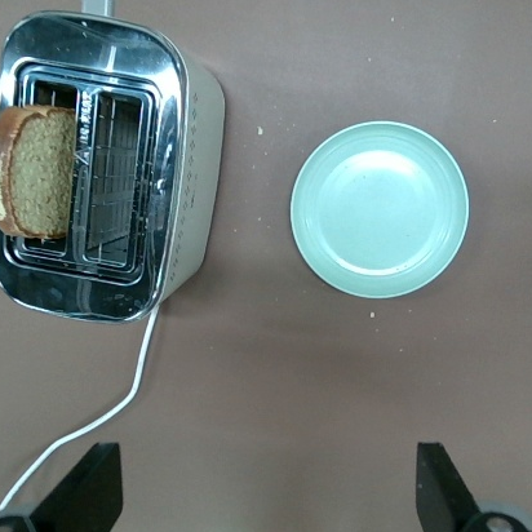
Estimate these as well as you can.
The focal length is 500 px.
How far is it, along the gripper's heading, from the fingertips to the bread slice at pixel (32, 138)? Measure in m. Format: JSON
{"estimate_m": 0.222}

Check whether the toaster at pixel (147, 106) sits less than 0.2 m away from the jaw tips. Format: JSON
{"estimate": false}

what's the in-plane offset to the pale mint-green plate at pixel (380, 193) from the tool tip's line
Measure in m. Format: JSON Count right and down as positive.
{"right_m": 0.098, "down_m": -0.106}

the move, not forward, that aims the claw at the bread slice at pixel (32, 138)? Measure in m. Format: JSON Count right and down as positive.
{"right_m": -0.193, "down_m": -0.137}

Is the pale mint-green plate still farther away than 1 m along the line the tool tip is pointing? Format: JSON
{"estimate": false}

